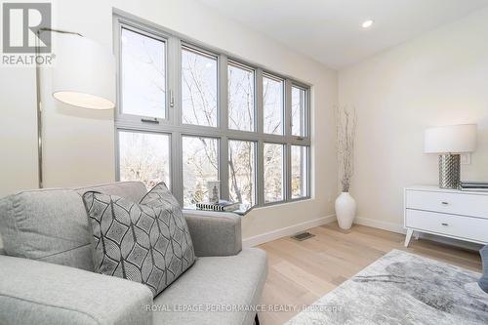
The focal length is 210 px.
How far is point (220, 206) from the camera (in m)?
1.75
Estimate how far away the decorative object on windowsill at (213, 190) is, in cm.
196.5
